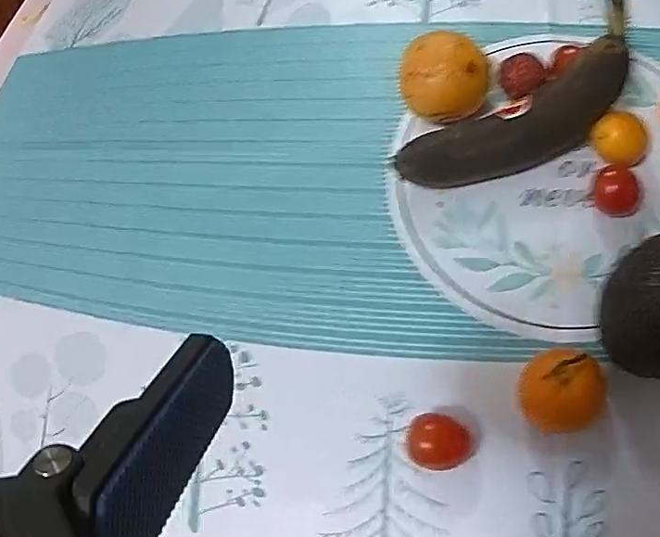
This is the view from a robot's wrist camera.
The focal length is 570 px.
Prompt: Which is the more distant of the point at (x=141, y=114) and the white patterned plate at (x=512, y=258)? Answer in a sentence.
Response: Of the point at (x=141, y=114) and the white patterned plate at (x=512, y=258), the one sitting further away is the point at (x=141, y=114).

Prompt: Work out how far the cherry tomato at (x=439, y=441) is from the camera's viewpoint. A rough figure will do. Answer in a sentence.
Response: The depth of the cherry tomato at (x=439, y=441) is 24 centimetres.

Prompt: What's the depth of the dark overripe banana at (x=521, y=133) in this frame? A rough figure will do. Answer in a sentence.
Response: Measured from the camera, the dark overripe banana at (x=521, y=133) is 27 centimetres away.

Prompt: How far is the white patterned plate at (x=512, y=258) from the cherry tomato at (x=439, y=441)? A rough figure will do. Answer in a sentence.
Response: Measured point to point, the white patterned plate at (x=512, y=258) and the cherry tomato at (x=439, y=441) are 10 centimetres apart.

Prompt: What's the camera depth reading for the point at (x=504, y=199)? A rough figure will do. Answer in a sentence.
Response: The distance from the camera to the point at (x=504, y=199) is 29 centimetres.

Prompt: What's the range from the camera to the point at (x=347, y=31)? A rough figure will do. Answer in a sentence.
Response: The camera sees the point at (x=347, y=31) at a depth of 37 centimetres.

